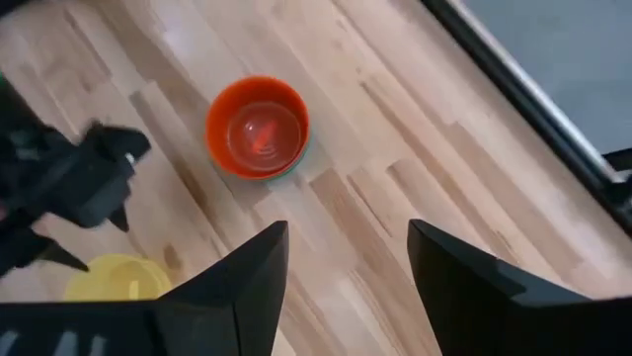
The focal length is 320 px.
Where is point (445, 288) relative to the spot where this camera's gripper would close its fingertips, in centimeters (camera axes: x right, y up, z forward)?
(2.0, -0.9, -2.9)

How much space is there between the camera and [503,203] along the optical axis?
0.408 m

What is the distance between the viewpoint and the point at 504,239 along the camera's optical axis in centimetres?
40.5

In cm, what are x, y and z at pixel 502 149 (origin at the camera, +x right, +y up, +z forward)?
(23.4, 3.7, 41.4)

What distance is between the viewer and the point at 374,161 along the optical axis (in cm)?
41.9

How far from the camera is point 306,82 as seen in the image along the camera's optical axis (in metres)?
0.440

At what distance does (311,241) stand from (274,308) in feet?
1.069

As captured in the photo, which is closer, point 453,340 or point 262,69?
point 453,340

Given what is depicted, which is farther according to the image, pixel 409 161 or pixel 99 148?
pixel 409 161

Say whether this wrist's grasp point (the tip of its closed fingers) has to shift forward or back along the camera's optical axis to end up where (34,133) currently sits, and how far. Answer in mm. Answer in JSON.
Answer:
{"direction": "forward", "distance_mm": 130}

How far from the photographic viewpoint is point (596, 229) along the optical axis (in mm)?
399

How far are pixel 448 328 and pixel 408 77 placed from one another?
40.4 centimetres

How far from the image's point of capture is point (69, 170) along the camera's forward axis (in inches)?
9.78

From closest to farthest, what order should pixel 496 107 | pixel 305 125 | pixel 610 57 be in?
1. pixel 305 125
2. pixel 496 107
3. pixel 610 57

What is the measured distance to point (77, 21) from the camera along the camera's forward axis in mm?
473

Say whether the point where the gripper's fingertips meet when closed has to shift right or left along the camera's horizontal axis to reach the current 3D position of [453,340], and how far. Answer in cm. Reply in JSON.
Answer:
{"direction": "right", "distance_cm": 2.1}

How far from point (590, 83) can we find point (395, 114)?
141.1cm

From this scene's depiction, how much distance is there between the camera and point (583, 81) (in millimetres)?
1339

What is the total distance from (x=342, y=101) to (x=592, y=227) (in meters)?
0.357

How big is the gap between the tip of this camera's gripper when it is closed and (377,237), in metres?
0.308

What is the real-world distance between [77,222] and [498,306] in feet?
0.975

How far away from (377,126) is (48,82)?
0.478 m

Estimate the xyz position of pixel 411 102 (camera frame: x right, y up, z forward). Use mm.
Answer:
(119, 102, 429)

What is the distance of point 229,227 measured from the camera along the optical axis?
0.416 metres

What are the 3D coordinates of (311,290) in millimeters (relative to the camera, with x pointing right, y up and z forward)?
(-13, -140, 402)

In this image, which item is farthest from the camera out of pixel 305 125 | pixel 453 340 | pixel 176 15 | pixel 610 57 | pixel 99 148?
pixel 610 57

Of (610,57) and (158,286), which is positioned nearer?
(158,286)
